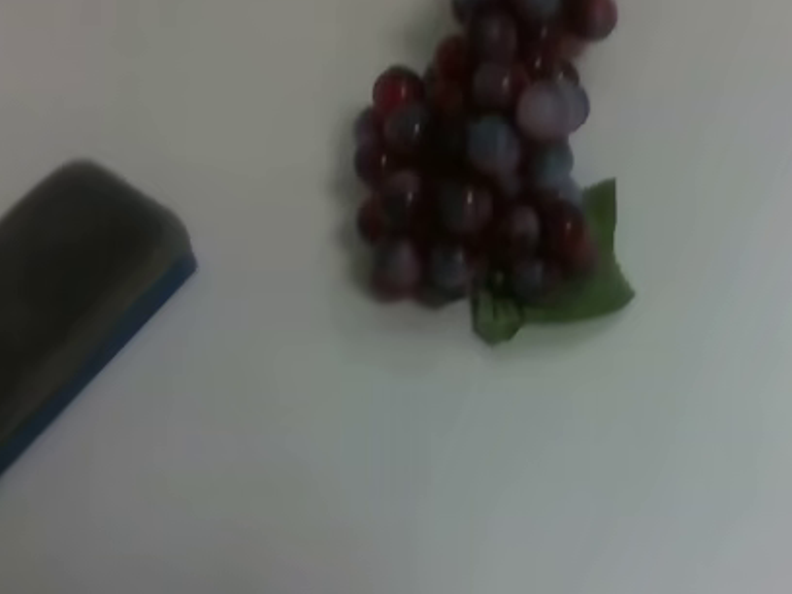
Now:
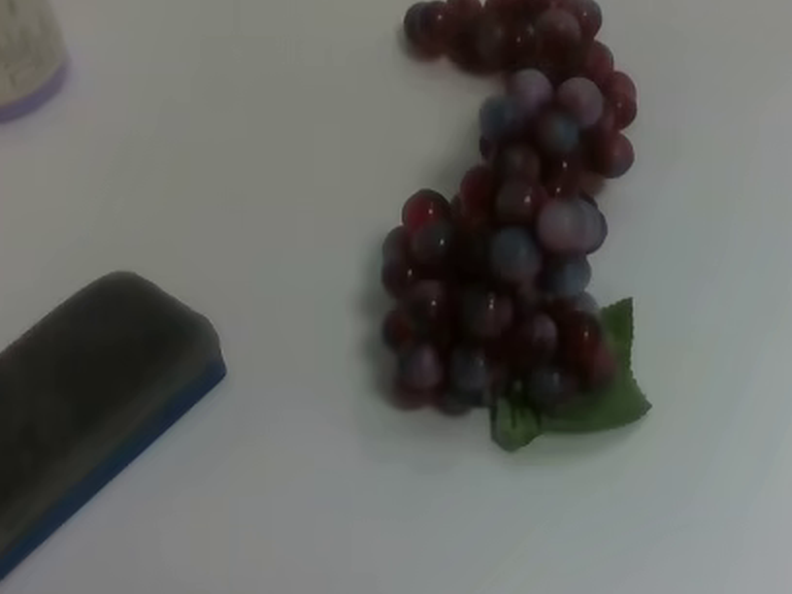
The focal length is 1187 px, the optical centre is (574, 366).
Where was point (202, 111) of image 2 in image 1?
out of view
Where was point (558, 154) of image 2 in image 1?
[536, 20]
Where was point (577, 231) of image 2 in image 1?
[559, 118]
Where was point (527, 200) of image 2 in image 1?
[505, 84]
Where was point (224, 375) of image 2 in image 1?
[195, 269]
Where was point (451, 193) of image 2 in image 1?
[423, 63]
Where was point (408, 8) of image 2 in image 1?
out of view
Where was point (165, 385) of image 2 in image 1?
[135, 285]
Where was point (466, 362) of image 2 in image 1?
[446, 259]
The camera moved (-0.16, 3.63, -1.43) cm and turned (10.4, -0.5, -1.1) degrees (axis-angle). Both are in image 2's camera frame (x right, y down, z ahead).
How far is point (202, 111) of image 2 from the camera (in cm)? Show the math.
Match in image 1: out of view, so can't triangulate
Depth by eye ~ 51.4 cm
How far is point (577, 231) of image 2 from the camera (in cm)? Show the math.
Match in image 1: (559, 118)
Lens distortion: small
With the camera's turn undone = (559, 118) rotated by (-10.4, 0.5, 1.1) degrees = (572, 337)
Shift in y = 337 - 231 = 106 px
Pixels from centre = 337 - 366 = -29 px
Depth = (focal length * move down - pixels from centre * move ahead) / shift = (1187 * 3.63 - (-29) * (-1.43)) / 106 = (4308.81 - 41.47) / 106 = 4267.34 / 106 = 40.3 cm
